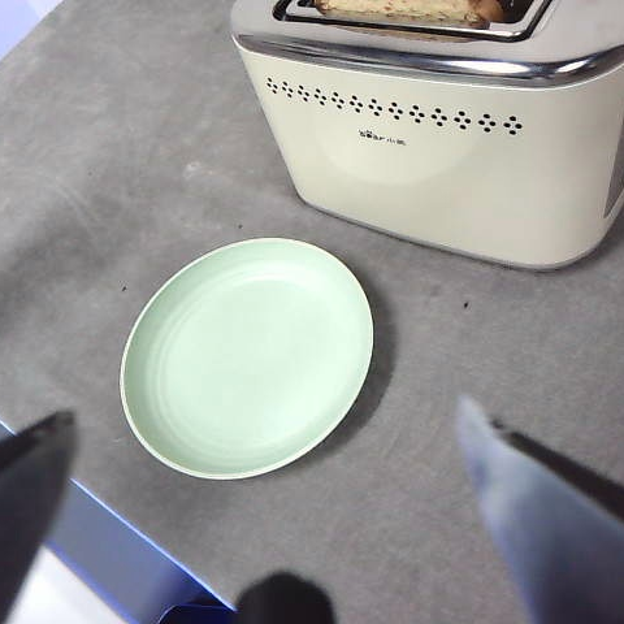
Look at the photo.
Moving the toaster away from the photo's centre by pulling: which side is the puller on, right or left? right
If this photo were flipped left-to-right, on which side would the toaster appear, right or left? left
